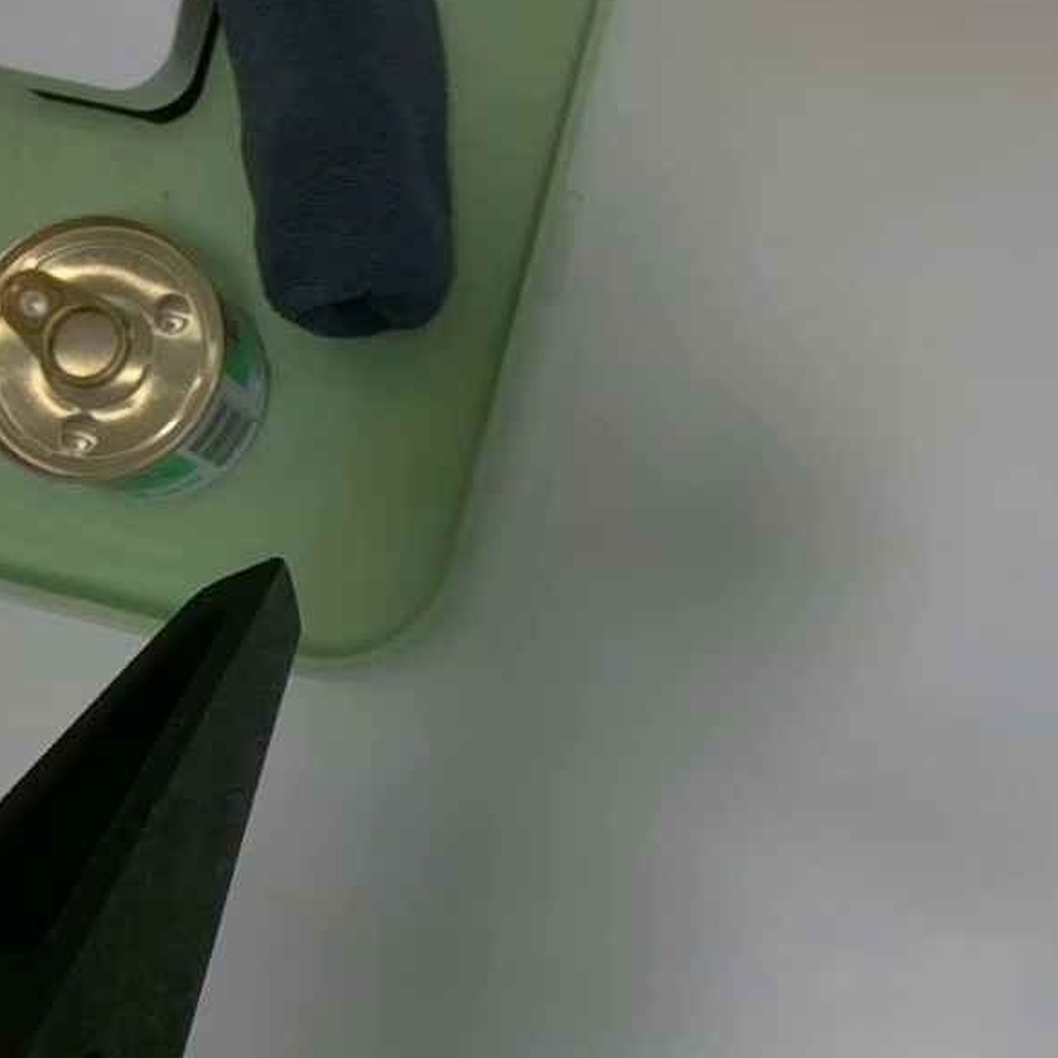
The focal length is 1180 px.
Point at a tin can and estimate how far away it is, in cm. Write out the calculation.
Position in the image: (113, 355)
Endpoints: (89, 483), (145, 226)
Size in pixels = √((145 - 89)² + (483 - 226)²) = 263 px
Actual size ≈ 6.4 cm
Depth = focal length × actual size / size in pixels = 1180 × 6.4 / 263 = 28.7 cm
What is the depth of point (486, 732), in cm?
30.4
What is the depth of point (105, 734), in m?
0.089
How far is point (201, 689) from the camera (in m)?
0.096
